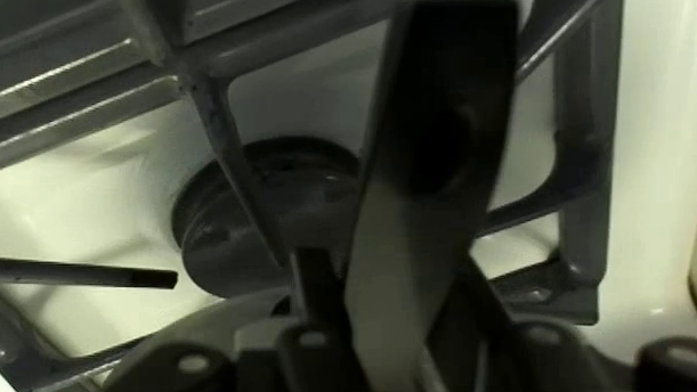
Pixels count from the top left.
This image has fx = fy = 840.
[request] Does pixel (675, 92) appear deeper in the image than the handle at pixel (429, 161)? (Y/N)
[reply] Y
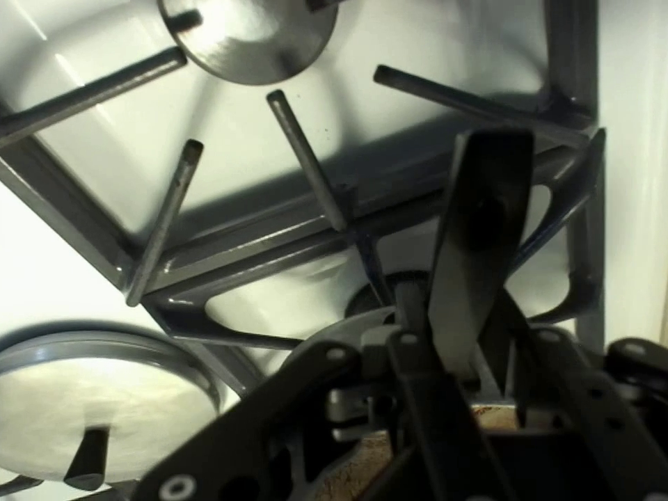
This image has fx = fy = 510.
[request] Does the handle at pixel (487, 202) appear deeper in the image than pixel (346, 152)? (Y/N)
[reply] N
